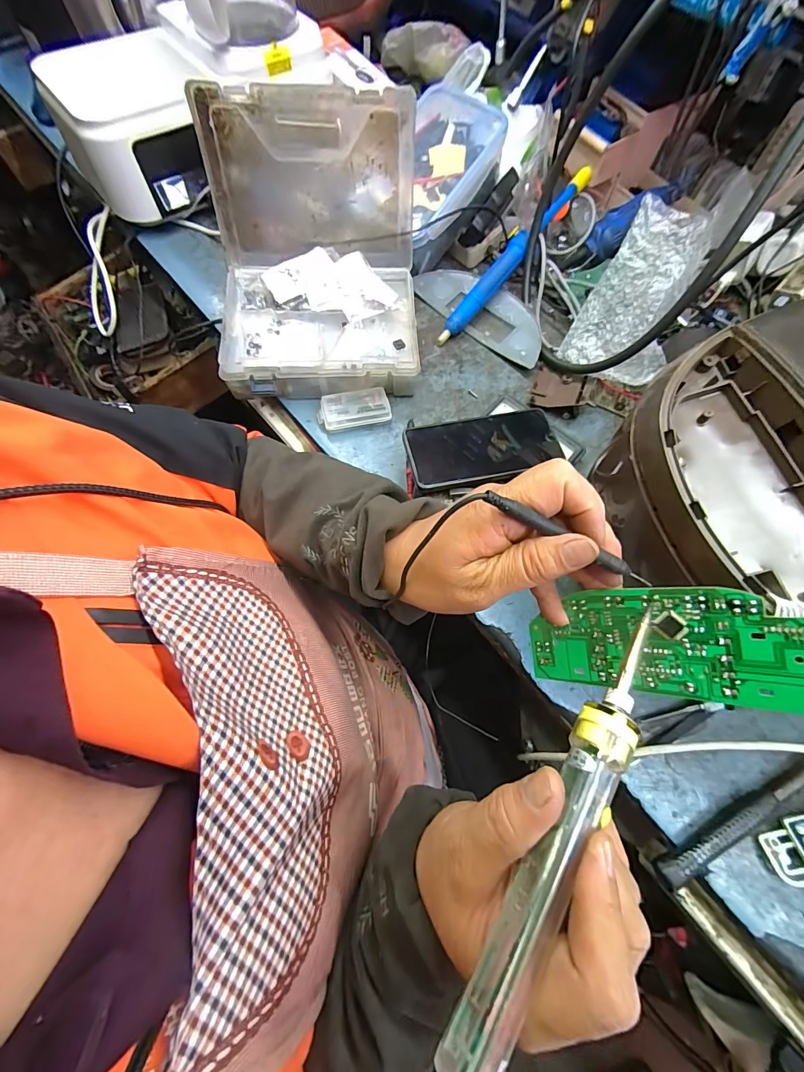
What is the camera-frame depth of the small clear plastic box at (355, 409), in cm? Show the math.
Edges: (318, 416), (389, 403)
True size across the view ~ 8.9 cm
Apparent size = sqrt((389 - 318)**2 + (416 - 403)**2) = 72 px
Focal length ~ 400 px
Distance from the camera = focal length * true size / apparent size = 400 * 8.9 / 72 = 49.4 cm
